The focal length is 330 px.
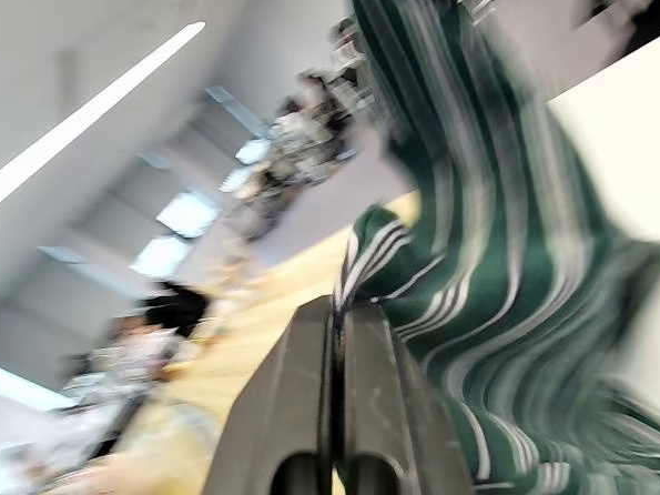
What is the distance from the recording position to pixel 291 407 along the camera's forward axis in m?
0.057

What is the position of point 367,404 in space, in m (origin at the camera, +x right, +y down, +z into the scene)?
(0.007, 0.028, 0.057)

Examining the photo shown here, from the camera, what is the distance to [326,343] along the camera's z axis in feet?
0.226

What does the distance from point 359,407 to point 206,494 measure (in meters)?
0.028

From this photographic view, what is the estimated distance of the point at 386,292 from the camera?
94 millimetres

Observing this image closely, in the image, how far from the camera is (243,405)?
59mm

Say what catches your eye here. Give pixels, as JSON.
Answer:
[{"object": "T-shirt", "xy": [488, 269]}]

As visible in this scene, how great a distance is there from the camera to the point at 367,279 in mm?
88

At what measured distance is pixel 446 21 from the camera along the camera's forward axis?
149 millimetres

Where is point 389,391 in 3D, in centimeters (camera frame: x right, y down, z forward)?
(1.1, 2.6, 6.0)

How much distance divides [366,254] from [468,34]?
122mm

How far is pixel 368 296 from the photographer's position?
8.9 cm

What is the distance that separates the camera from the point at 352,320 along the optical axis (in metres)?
0.075
